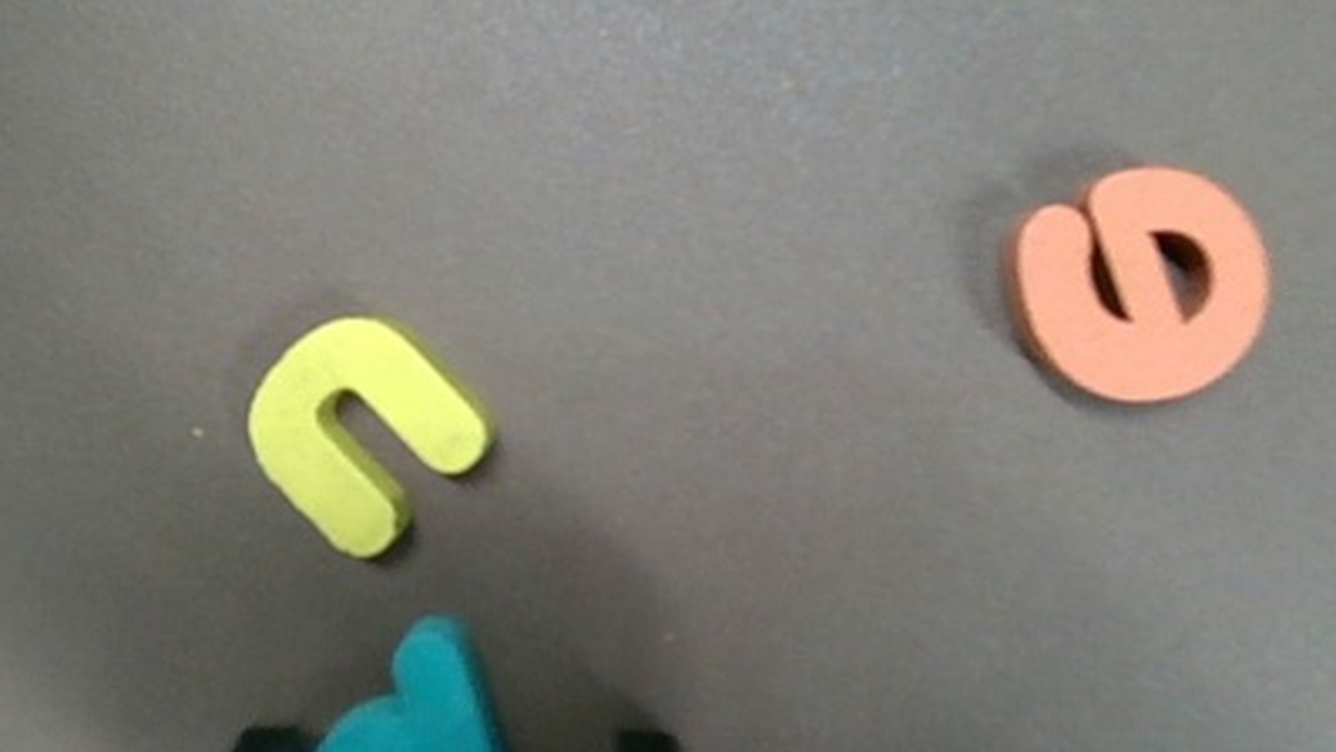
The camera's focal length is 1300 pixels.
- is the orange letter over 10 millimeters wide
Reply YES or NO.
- YES
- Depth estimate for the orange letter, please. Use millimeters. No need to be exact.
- about 141 millimeters
